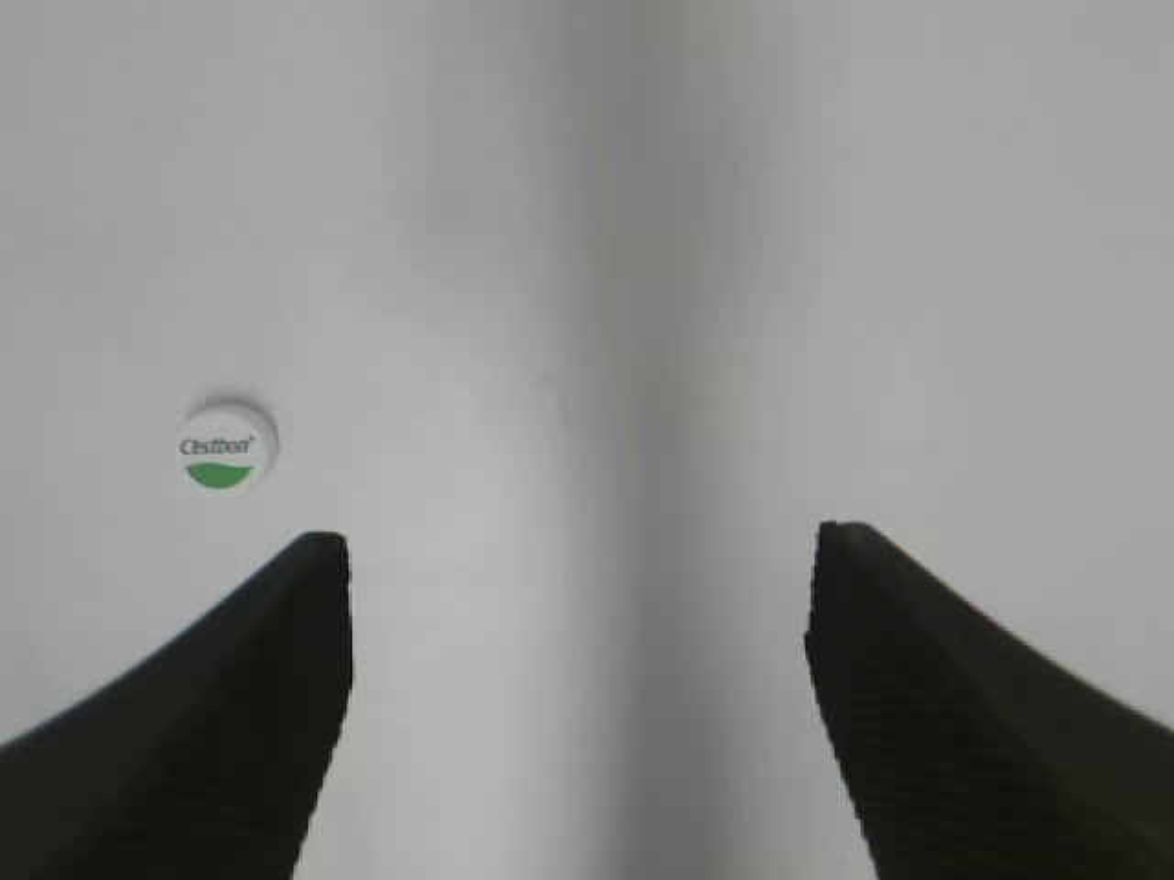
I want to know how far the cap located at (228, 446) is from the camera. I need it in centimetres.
~29.8 centimetres
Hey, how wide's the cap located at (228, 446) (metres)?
~0.031 metres
